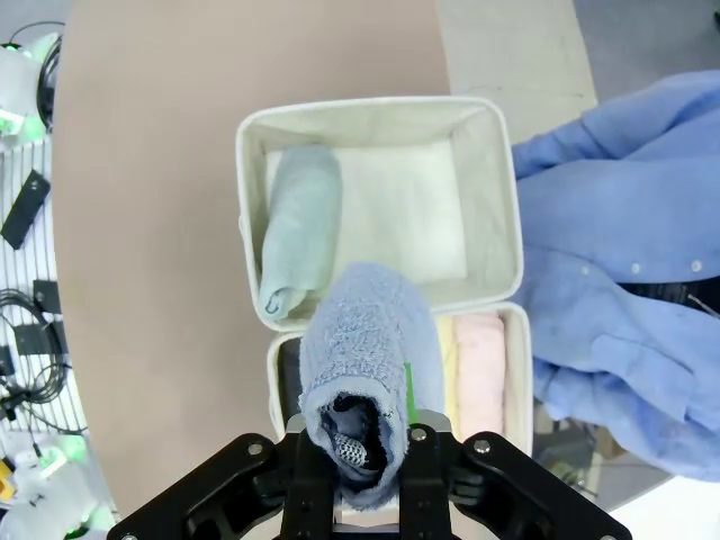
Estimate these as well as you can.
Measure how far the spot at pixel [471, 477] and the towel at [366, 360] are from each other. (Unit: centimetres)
From the spot at pixel [471, 477] to the towel at [366, 360] it is 4.1 cm.
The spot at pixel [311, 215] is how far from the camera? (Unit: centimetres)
The camera sees the spot at pixel [311, 215] at a depth of 40.6 cm.
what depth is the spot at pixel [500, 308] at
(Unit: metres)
Measured from the camera, the spot at pixel [500, 308] is 0.415 m away.
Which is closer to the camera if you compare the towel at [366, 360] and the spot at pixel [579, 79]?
Of the towel at [366, 360] and the spot at pixel [579, 79], the one in front from the camera's view is the towel at [366, 360].
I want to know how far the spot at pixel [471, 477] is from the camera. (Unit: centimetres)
Seen from the camera, the spot at pixel [471, 477] lies at a depth of 9.2 cm.
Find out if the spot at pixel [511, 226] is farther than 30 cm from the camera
Yes.
